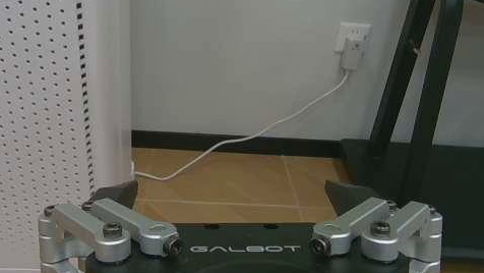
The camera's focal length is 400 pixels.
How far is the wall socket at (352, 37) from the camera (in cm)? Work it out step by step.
Actual span ≈ 8.1 cm
Edge pixels: (336, 36), (367, 38)
Span in pixels = √((367 − 336)² + (38 − 36)²) = 31 px
Depth = focal length × actual span ÷ span in pixels = 400 × 8.1 ÷ 31 = 104.5 cm
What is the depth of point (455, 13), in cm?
81.6
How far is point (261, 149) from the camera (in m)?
1.250
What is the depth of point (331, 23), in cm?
107.6
